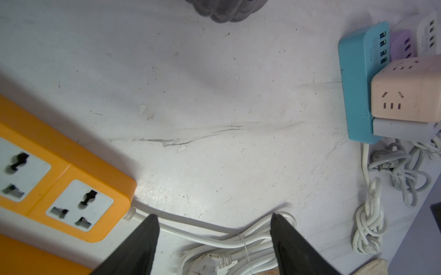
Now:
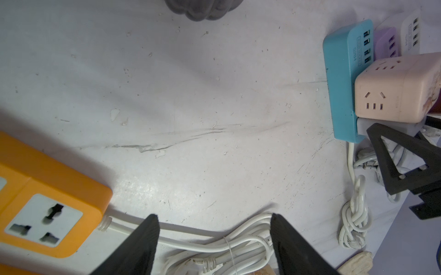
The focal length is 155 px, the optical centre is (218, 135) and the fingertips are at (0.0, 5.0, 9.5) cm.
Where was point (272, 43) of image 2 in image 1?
[289, 44]
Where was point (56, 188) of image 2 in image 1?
[92, 176]
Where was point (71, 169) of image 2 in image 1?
[102, 160]
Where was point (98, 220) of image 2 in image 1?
[126, 208]
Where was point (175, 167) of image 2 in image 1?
[194, 162]
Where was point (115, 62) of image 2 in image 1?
[145, 61]
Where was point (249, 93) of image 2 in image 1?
[266, 92]
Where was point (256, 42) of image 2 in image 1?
[274, 43]
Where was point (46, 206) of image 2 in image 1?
[82, 192]
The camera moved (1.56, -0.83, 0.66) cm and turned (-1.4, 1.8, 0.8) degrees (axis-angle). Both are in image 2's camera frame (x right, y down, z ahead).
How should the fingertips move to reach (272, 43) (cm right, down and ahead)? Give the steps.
In image 1: (289, 44)
Lens distortion: small
With the camera's turn undone = (289, 44) rotated by (1.4, -1.8, -0.8) degrees = (283, 39)
Parallax in x = 283 - 272 = 11 px
Pixels from centre = 283 - 218 = 65 px
Depth = (focal length * move right - pixels from centre * move ahead) / parallax = (155 * 1.56 - 65 * 0.66) / 11 = (241.8 - 42.9) / 11 = 198.9 / 11 = 18.1 cm
Right of the camera ~ 6.4 cm
Down from the camera ~ -10.2 cm
From the fingertips = (right, down, depth) - fingertips = (6.4, -10.2, 18.1) - (0.0, 5.0, 9.5) = (6.4, -15.2, 8.6) cm
Is that point where the fingertips would close? no
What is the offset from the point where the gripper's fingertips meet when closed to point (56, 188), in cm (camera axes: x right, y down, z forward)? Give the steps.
In image 1: (92, 176)
Lens distortion: small
With the camera's turn undone = (92, 176) rotated by (1.4, -1.8, -0.8) degrees = (85, 175)
Parallax in x = 85 - 56 = 29 px
Pixels from centre = 85 - 218 = -133 px
Depth = (focal length * move right - pixels from centre * move ahead) / parallax = (155 * 1.56 - (-133) * 0.66) / 29 = (241.8 - (-87.78)) / 29 = 329.58 / 29 = 11.4 cm
Right of the camera ~ -12.0 cm
Down from the camera ~ 3.7 cm
From the fingertips = (right, down, depth) - fingertips = (-12.0, 3.7, 11.4) - (0.0, 5.0, 9.5) = (-12.0, -1.3, 1.9) cm
Is that point where the fingertips would close? no
